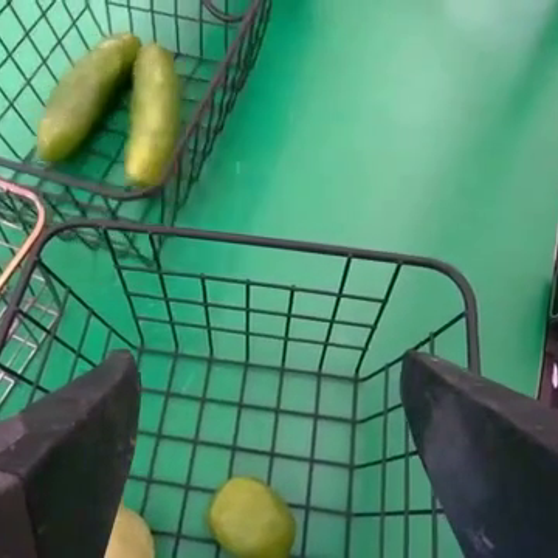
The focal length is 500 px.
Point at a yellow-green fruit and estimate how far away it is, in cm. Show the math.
Location: (251, 521)
Edges: (208, 517), (293, 517)
Apparent size = 293 - 208 = 85 px
Physical size ≈ 5.0 cm
Distance from the camera = focal length · physical size / apparent size = 500 · 5.0 / 85 = 29.4 cm
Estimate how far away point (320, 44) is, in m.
0.498
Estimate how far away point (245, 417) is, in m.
0.338
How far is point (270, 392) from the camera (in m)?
0.345
